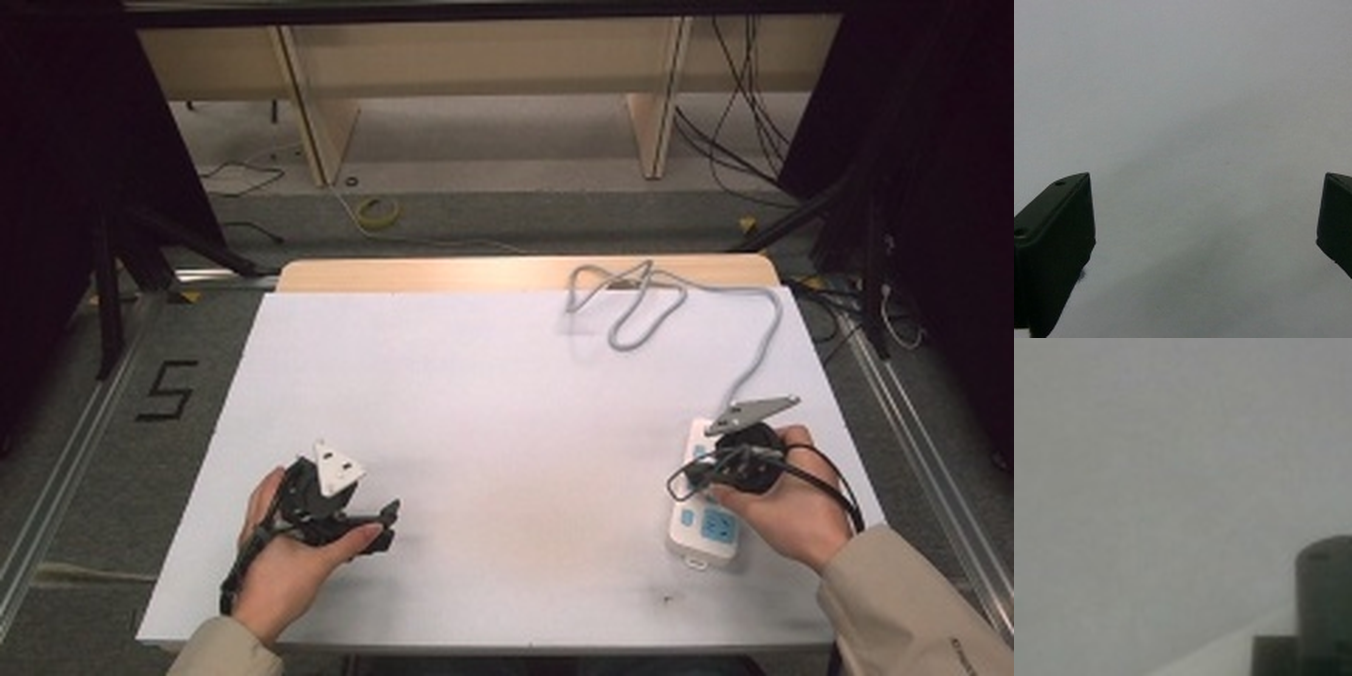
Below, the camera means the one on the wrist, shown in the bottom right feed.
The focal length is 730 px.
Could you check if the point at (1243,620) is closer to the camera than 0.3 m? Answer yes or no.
yes
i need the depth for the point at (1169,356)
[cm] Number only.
16.9
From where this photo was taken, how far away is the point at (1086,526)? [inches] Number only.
6.2
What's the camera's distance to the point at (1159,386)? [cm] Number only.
16.6
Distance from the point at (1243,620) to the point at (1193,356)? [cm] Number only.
6.2
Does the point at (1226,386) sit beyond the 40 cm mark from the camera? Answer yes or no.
no
